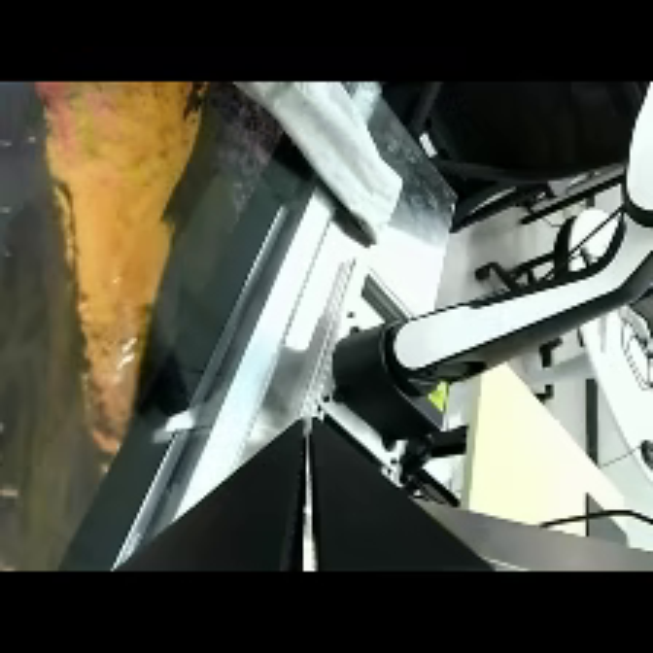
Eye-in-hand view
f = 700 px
In the comparison between point (144, 158) and point (368, 170), the closer to the camera is point (144, 158).
The real-world distance between point (112, 397) and point (144, 158) is approximately 25.3 cm.
By my estimate, point (112, 397) is 61.0 cm from the camera.
